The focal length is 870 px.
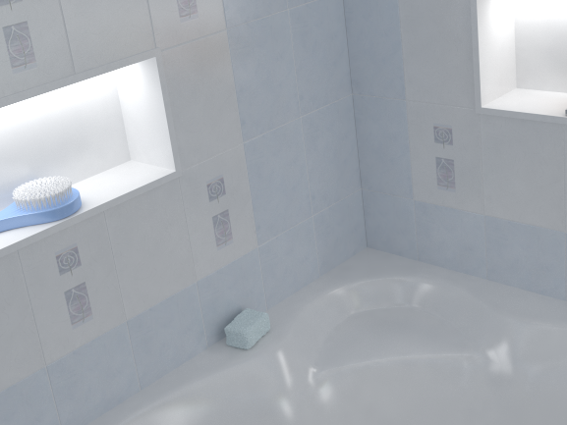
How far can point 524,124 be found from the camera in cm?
244

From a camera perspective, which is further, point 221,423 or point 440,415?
point 440,415

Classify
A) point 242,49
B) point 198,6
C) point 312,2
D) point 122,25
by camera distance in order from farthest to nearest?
point 312,2 → point 242,49 → point 198,6 → point 122,25

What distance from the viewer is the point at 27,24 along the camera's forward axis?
1.92 meters

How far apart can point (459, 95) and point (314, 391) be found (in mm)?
949

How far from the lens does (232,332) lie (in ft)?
8.27

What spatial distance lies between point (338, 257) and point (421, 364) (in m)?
0.52

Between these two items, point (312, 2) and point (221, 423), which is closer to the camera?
point (221, 423)

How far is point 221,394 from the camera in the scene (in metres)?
2.42

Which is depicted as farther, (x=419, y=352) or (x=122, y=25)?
(x=419, y=352)

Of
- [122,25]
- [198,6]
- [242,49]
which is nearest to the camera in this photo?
[122,25]

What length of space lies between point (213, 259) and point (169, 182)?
30 centimetres

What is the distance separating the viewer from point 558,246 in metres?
2.52

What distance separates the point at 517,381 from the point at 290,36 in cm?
117

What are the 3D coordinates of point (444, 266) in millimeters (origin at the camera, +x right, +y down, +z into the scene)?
(515, 172, 2840)

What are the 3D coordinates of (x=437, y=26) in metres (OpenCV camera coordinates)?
(0.44, -0.53, 2.51)

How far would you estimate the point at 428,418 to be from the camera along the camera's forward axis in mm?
2570

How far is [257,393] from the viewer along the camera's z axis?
2448mm

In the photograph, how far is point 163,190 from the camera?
232 centimetres

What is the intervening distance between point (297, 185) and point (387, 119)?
1.18 ft

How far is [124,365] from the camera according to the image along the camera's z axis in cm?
233

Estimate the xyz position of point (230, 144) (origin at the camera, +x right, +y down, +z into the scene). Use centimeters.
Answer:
(-15, -19, 247)

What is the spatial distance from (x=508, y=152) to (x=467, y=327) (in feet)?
1.75
